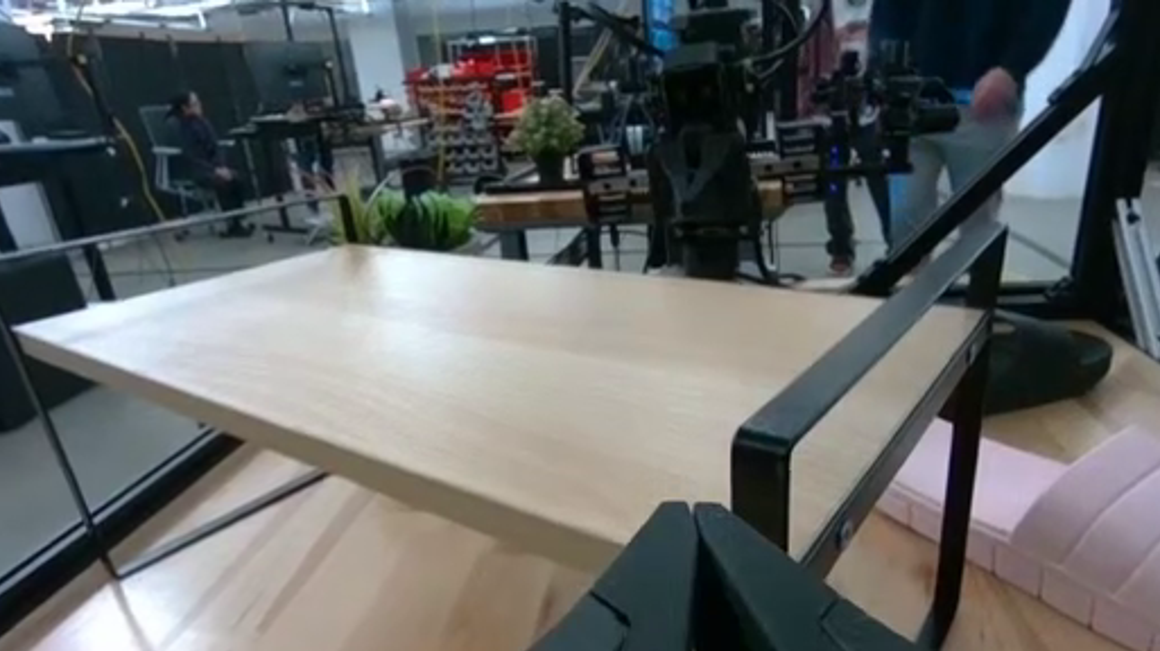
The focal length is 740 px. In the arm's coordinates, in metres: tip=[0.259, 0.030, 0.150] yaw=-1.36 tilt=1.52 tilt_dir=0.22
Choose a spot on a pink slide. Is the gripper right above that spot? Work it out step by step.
Pink slide: pixel (1131, 534)
Where the gripper would land: below the image
Gap right in the image: about 0.197 m
Gap up in the image: about 0.180 m
Image right, in the arm's axes = (cos(yaw), sin(yaw)) = (cos(-1.36), sin(-1.36)) = (0.209, -0.978)
Image up, in the arm's axes = (-sin(yaw), cos(yaw)) = (0.978, 0.209)
Move = gap right * image right + gap up * image up = 0.197 * (0.209, -0.978) + 0.180 * (0.978, 0.209) = (0.217, -0.155) m
Goal = tip + move = (0.259, 0.030) + (0.217, -0.155) = (0.476, -0.125) m
Distance to move = sqrt(0.217^2 + (-0.155)^2) = 0.267 m
Lined up (within 0.02 m)? 0.267 >= 0.02, so no
